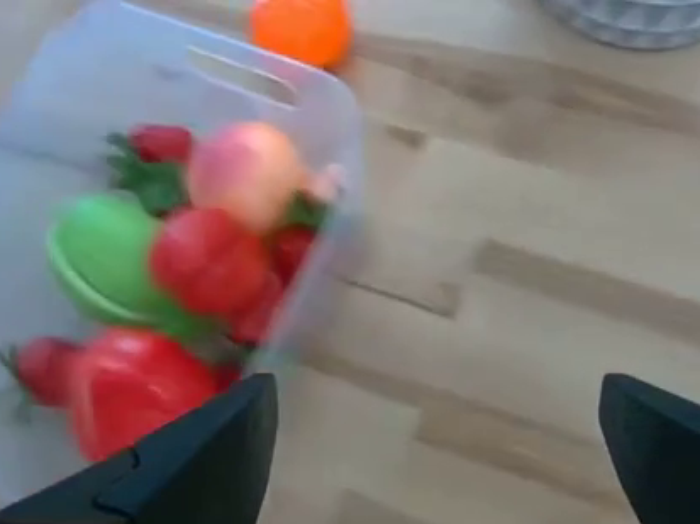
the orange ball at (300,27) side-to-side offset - left by 6 cm
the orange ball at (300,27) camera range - 27 cm
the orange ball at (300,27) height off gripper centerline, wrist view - up by 9 cm
